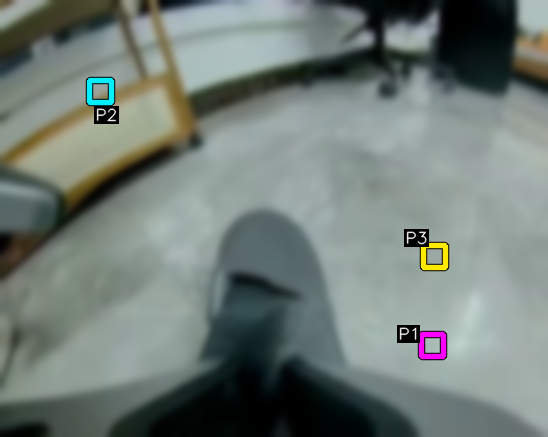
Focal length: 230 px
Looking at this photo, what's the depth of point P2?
Point P2 sits about 21.7 inches away.
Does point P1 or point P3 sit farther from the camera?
Point P3, by depth.
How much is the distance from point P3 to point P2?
They're about 34.5 inches apart.
